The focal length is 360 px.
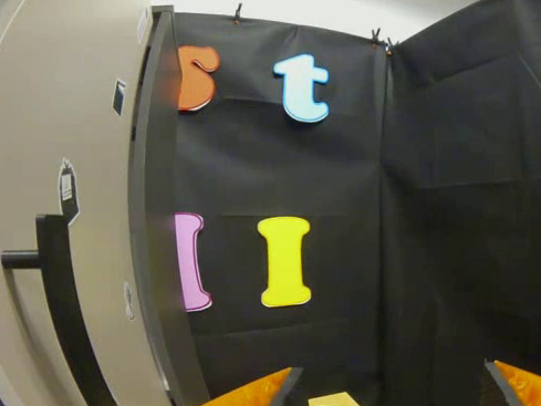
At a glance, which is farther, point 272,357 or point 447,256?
point 272,357

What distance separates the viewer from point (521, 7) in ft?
1.846

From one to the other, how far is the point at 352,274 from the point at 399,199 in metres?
0.319

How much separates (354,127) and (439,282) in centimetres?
64.2

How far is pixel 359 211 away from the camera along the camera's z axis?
1129mm

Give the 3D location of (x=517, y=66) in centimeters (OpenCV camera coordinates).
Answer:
(52.6, -36.7, 60.1)

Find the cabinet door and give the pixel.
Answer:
(42, 215)

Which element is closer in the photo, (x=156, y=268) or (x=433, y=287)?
(x=156, y=268)

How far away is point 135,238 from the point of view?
417 millimetres

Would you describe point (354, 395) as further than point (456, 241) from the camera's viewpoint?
Yes

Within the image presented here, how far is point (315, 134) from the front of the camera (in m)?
1.109

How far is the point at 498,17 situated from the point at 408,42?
1.474ft

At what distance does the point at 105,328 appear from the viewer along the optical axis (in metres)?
0.288

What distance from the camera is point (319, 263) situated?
42.45 inches

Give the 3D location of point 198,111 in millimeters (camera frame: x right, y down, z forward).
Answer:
(-225, -298, 1003)

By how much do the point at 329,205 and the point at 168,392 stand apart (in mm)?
821

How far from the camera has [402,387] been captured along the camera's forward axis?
3.258 feet

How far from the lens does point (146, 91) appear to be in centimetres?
43.5
